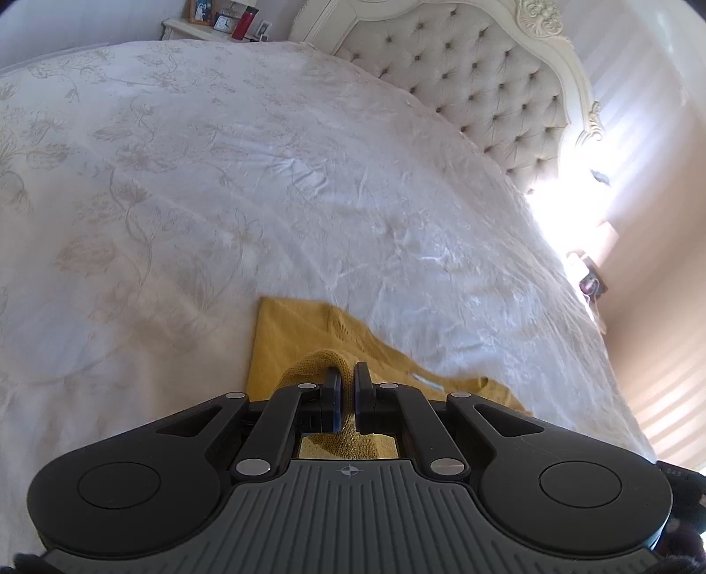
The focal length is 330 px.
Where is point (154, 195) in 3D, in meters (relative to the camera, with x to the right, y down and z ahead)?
(-0.221, -0.112, 0.313)

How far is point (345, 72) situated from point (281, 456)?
1.411 m

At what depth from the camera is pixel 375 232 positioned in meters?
0.540

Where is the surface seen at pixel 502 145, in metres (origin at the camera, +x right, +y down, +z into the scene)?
(0.787, -0.768, 1.431)

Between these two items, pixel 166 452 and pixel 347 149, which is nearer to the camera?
pixel 166 452

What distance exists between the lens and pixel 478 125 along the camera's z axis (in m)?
1.404

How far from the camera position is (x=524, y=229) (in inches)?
46.98

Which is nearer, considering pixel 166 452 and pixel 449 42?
pixel 166 452

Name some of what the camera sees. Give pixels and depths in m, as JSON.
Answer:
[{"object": "white floral bedspread", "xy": [220, 176], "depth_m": 0.401}, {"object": "yellow knitted garment", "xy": [300, 326], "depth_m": 0.328}]

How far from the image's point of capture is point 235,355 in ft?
0.899

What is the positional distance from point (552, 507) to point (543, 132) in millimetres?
1832

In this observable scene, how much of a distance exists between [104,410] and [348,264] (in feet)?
1.106

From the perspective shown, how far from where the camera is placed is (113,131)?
0.338 metres

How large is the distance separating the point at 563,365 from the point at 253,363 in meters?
0.747

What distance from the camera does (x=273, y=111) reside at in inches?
24.94

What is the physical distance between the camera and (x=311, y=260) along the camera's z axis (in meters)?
0.398

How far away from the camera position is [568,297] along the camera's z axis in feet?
3.539

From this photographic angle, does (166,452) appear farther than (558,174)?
No
